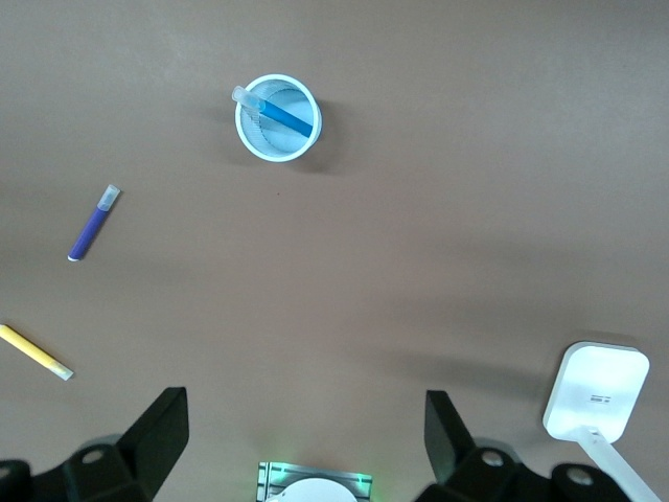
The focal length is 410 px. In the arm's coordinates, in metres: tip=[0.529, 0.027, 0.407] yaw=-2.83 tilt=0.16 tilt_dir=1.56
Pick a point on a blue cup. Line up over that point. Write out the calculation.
Blue cup: pixel (251, 141)
Where the gripper would land: (340, 217)
Gap right in the picture ≈ -0.097 m
Gap up in the picture ≈ 0.103 m
Picture right, in the arm's axes = (cos(yaw), sin(yaw)) = (cos(-2.83), sin(-2.83)) = (-0.952, -0.307)
Picture up, in the arm's axes = (-sin(yaw), cos(yaw)) = (0.307, -0.952)
Move = gap right × picture right + gap up × picture up = -0.097 × (-0.952, -0.307) + 0.103 × (0.307, -0.952) = (0.124, -0.068) m
Target = tip + move = (0.529, 0.027) + (0.124, -0.068) = (0.653, -0.041) m
Distance to move = √(0.124² + (-0.068)²) = 0.141 m
Lined up to begin with (within 0.02 m)? 0.141 ≥ 0.02, so no
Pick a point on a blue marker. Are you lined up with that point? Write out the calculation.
Blue marker: pixel (282, 113)
Where the gripper would land: (340, 217)
Gap right in the picture ≈ -0.063 m
Gap up in the picture ≈ 0.133 m
Picture right, in the arm's axes = (cos(yaw), sin(yaw)) = (cos(-2.83), sin(-2.83)) = (-0.952, -0.307)
Picture up, in the arm's axes = (-sin(yaw), cos(yaw)) = (0.307, -0.952)
Move = gap right × picture right + gap up × picture up = -0.063 × (-0.952, -0.307) + 0.133 × (0.307, -0.952) = (0.101, -0.107) m
Target = tip + move = (0.529, 0.027) + (0.101, -0.107) = (0.630, -0.080) m
Distance to move = √(0.101² + (-0.107)²) = 0.147 m
Lined up (within 0.02 m)? 0.147 ≥ 0.02, so no
